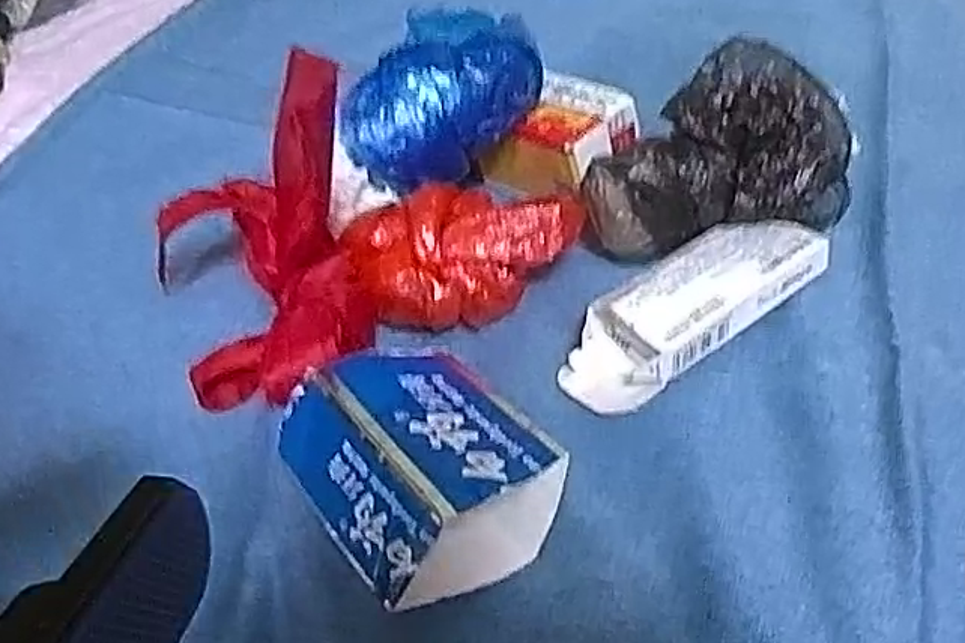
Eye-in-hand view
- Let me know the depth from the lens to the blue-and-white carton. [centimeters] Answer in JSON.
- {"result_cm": 26.7}
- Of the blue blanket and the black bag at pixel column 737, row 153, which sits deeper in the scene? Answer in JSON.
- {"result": "black bag"}
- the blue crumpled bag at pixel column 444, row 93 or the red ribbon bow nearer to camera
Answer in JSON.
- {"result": "red ribbon bow"}
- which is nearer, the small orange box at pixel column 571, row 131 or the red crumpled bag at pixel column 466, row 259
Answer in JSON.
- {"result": "red crumpled bag"}
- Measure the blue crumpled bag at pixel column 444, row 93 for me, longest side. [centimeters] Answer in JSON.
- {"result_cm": 10.1}
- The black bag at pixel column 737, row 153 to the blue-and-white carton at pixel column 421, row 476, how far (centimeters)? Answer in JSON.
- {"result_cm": 19.5}
